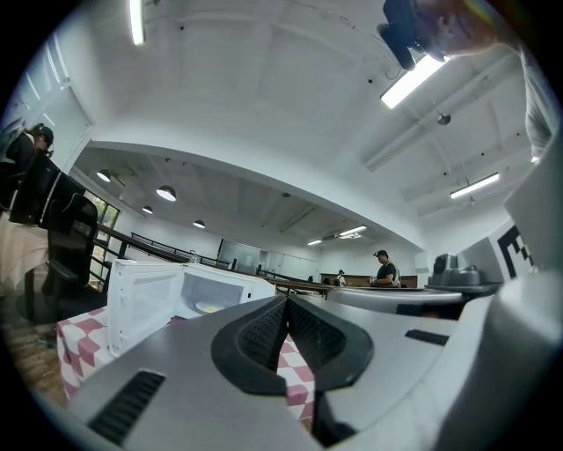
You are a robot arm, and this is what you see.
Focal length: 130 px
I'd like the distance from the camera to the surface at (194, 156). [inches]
54 inches.
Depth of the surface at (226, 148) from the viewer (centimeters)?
152 centimeters.
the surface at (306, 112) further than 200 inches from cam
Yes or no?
No.
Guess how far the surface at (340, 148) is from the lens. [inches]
92 inches.
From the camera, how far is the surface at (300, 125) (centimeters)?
209 centimeters.
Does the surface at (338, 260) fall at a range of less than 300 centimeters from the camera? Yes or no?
No.
